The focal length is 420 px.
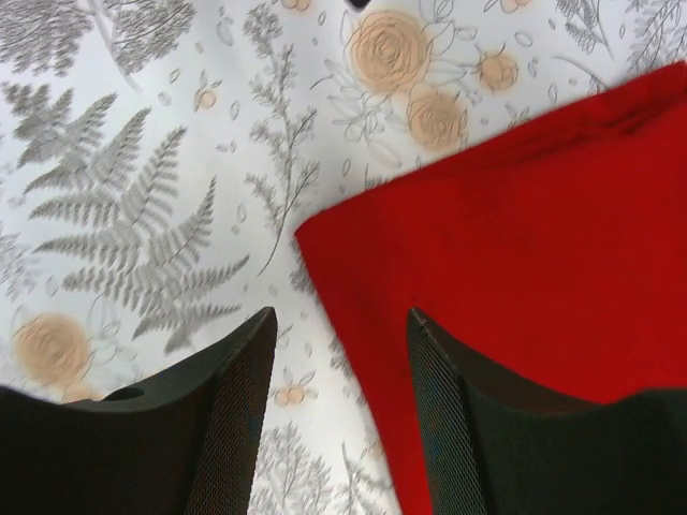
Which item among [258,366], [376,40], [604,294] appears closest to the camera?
[258,366]

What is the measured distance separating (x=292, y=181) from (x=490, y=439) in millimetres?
175

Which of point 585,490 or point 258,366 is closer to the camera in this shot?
point 585,490

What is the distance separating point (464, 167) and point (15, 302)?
247 mm

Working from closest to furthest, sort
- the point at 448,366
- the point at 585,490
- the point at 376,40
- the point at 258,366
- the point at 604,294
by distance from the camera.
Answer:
the point at 585,490 → the point at 448,366 → the point at 258,366 → the point at 376,40 → the point at 604,294

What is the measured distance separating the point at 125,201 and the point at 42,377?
110mm

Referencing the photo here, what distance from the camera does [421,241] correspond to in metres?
0.221

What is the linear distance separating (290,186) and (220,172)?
0.119ft

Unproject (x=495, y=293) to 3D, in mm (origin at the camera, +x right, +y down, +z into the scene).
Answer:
(81, 17, 226)

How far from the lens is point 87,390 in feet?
0.763

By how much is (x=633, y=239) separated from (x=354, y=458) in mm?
196

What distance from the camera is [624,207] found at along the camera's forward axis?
221 millimetres

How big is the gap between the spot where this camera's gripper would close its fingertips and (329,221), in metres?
0.080

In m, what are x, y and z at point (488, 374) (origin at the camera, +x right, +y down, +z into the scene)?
(0.030, 0.023, 0.086)

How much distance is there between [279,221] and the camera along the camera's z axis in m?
0.220

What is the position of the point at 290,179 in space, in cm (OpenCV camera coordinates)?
(-2.7, -4.2, 21.7)

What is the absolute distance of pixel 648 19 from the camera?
0.684 ft

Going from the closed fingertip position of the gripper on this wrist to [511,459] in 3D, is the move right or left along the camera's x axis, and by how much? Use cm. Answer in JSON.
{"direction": "right", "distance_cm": 2.3}

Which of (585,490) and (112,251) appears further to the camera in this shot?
(112,251)

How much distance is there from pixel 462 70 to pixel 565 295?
5.13 inches

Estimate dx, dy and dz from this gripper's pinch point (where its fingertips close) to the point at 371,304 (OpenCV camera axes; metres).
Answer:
(0.016, 0.003, 0.076)

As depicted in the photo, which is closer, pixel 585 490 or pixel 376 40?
pixel 585 490

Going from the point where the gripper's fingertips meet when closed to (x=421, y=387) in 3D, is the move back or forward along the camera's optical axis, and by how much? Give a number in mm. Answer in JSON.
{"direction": "back", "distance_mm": 30}

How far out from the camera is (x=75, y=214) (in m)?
0.216

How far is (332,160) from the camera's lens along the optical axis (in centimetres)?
21.5

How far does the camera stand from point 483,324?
22.9 cm

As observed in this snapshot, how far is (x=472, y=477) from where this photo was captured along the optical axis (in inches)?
2.83
